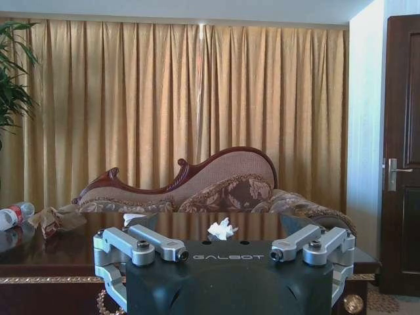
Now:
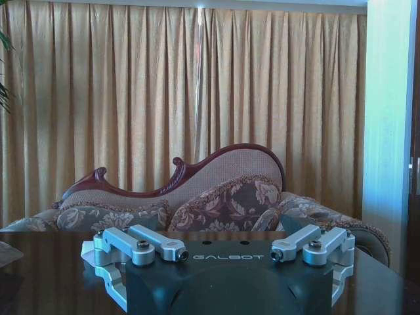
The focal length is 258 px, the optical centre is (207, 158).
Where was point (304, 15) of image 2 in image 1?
[295, 30]
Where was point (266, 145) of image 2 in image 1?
[260, 148]
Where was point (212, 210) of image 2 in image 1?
[212, 204]
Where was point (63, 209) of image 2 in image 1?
[84, 203]
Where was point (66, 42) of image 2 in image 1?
[81, 56]
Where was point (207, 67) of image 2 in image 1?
[207, 77]
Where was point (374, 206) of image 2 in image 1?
[356, 201]
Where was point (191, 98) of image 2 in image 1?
[193, 105]
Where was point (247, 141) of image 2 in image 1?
[244, 144]
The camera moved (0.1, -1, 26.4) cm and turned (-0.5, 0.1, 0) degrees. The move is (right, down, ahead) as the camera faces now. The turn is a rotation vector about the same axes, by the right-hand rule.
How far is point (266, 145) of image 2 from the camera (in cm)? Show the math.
Match in image 1: (260, 148)
Lens distortion: small
With the camera's turn undone = (260, 148) rotated by (0.5, -0.1, 0) degrees = (260, 146)
Parallax in x = 260 - 266 = -6 px, too small to triangulate
Depth by eye: about 250.7 cm
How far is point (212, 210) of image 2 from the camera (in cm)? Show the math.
Match in image 1: (212, 204)
Lens distortion: small
With the camera's turn undone = (212, 204) rotated by (0.5, -0.1, 0) degrees = (212, 202)
Parallax in y = 202 - 210 = -8 px, too small to triangulate
Depth by eye: about 162.8 cm
